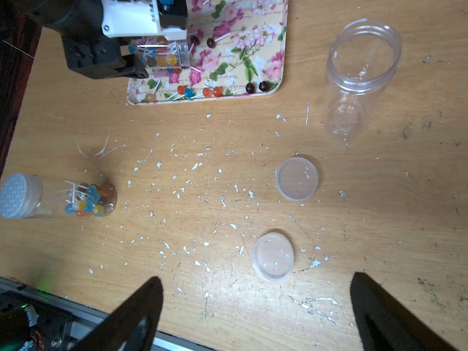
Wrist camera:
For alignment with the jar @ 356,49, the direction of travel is right.
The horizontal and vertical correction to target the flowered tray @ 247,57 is 1.4cm to the left and 10.3cm up.
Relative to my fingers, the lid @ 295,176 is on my right.
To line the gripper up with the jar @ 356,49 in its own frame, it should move 8.3cm to the right and 10.1cm up.
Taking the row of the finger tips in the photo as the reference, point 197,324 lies below it.
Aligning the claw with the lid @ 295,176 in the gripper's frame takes 5.5cm to the right and 3.2cm down.
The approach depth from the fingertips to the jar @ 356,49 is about 12.5cm.
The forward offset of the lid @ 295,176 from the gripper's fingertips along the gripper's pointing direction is 17.3cm.
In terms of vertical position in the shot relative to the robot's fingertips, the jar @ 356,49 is further up.
